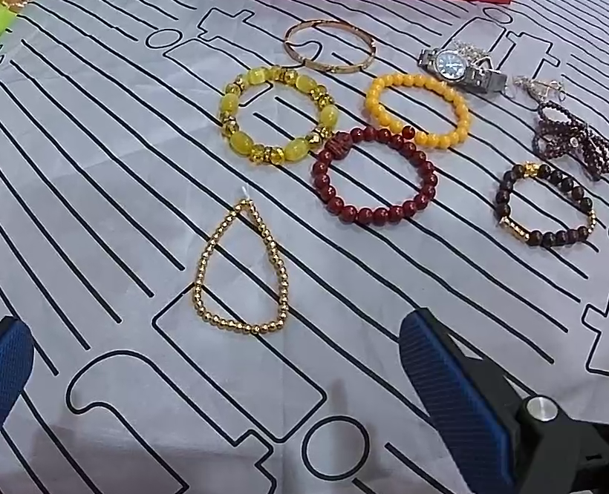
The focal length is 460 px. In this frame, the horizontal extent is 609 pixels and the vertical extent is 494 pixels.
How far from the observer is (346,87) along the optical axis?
0.264 meters

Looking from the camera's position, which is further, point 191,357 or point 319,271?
point 319,271

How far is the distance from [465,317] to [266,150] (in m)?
0.128

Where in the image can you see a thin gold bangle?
(329,44)

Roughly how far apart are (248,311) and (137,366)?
2.06 inches

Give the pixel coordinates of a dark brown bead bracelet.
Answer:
(544,206)

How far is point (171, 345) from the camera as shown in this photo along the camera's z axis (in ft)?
0.601

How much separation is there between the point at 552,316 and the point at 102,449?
204 millimetres

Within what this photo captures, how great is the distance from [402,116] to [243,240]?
0.393 ft

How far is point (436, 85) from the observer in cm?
26.4

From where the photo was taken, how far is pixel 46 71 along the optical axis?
26.3 centimetres

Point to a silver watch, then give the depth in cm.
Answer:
[461, 69], 27.2 cm

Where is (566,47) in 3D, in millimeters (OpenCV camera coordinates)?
(222, -148, 302)

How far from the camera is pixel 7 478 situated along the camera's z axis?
0.469 ft

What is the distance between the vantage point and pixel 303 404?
174mm

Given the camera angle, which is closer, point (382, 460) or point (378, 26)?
point (382, 460)

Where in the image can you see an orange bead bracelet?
[417, 111]

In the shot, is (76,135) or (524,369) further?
(76,135)

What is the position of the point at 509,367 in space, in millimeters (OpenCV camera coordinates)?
(91, 54, 182)

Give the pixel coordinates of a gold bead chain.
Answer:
(240, 274)

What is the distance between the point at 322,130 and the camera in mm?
240

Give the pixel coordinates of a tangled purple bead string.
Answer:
(572, 139)

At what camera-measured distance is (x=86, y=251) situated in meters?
0.202
